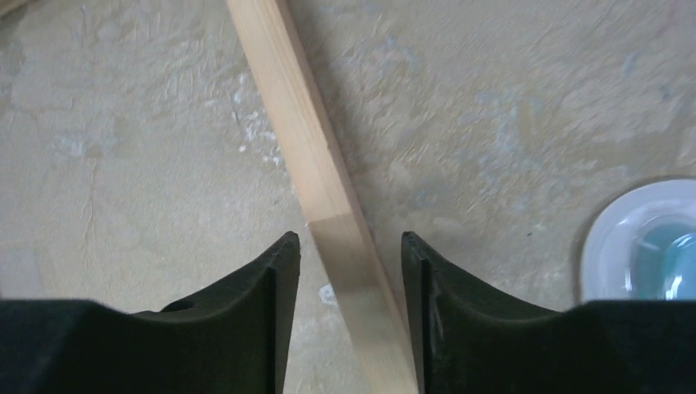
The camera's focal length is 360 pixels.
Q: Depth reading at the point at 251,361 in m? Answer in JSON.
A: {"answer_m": 0.077}
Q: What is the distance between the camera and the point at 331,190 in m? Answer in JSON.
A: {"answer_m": 0.145}
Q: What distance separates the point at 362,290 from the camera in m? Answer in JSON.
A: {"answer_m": 0.148}
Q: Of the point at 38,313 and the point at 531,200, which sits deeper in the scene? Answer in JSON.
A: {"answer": "point at 531,200"}
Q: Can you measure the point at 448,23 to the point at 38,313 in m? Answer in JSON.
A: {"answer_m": 0.162}
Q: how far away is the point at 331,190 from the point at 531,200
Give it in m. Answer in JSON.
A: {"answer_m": 0.087}
